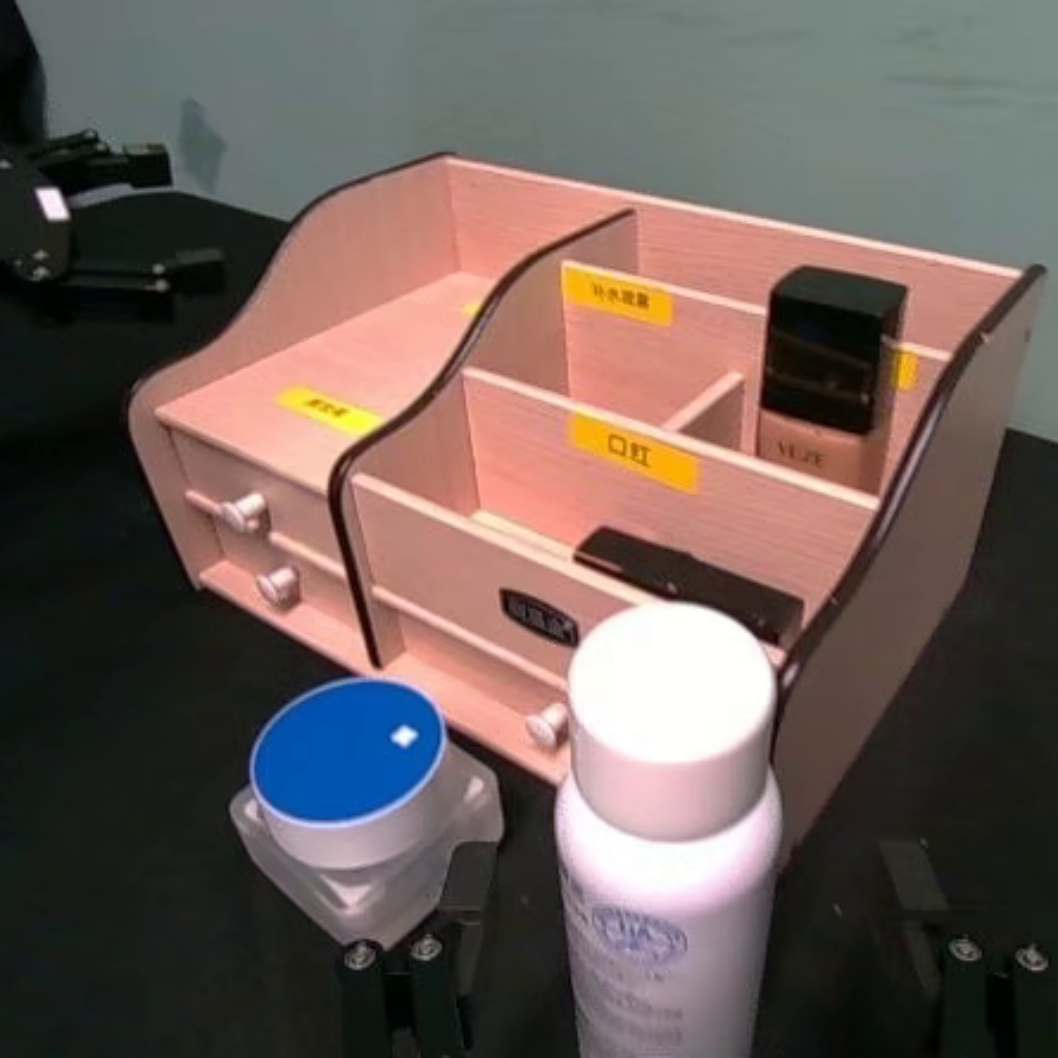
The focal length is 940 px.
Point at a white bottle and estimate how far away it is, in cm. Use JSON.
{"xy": [669, 814], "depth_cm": 15.4}
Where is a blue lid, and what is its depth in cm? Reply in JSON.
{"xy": [353, 747], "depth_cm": 25.9}
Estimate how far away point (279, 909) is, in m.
0.282
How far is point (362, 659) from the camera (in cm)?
35.7
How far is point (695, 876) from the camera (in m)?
0.160
